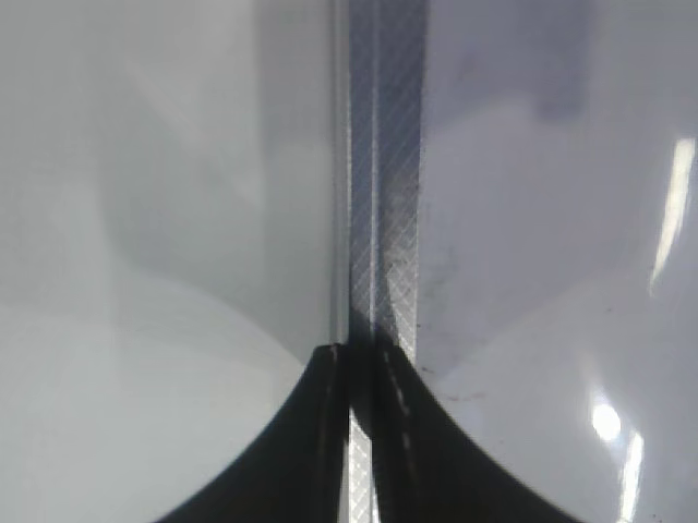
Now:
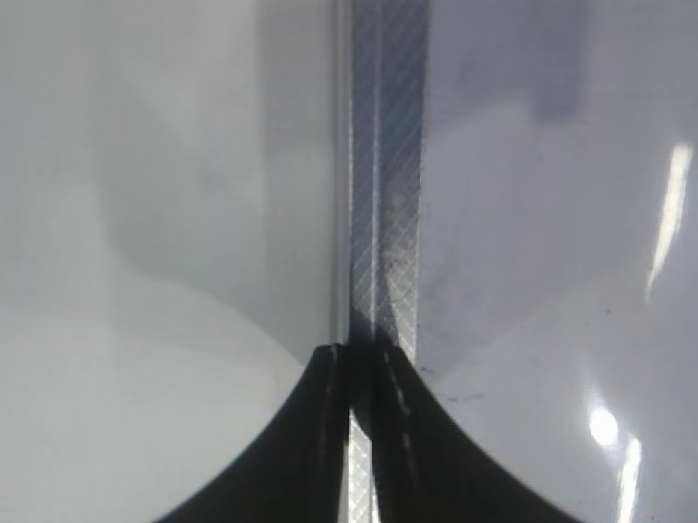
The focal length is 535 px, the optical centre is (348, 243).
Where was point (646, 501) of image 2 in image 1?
[648, 501]
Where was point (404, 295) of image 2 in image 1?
[403, 295]
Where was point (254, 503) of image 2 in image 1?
on the gripper
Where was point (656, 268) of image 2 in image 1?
[657, 267]
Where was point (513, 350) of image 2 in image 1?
[514, 349]
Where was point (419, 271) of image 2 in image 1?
[419, 270]
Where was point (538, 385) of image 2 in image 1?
[540, 384]
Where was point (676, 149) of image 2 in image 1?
[678, 148]
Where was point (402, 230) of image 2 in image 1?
[402, 230]
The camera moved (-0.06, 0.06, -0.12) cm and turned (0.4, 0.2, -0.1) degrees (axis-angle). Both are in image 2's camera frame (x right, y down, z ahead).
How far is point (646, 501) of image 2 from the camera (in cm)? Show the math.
Same point in image 1: (648, 501)
Lens distortion: small
With the camera's turn undone = (648, 501) rotated by (-0.4, -0.2, 0.1) degrees = (646, 506)
Parallax in y = 506 − 501 = 5 px, too small to triangulate
Estimated depth ≈ 14.9 cm
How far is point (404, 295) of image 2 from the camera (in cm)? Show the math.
Same point in image 1: (403, 295)
Lens distortion: small
With the camera's turn undone = (403, 295) rotated by (-0.4, -0.2, 0.1) degrees = (401, 299)
Parallax in y = 299 − 295 = 4 px, too small to triangulate
Estimated depth ≈ 11.6 cm
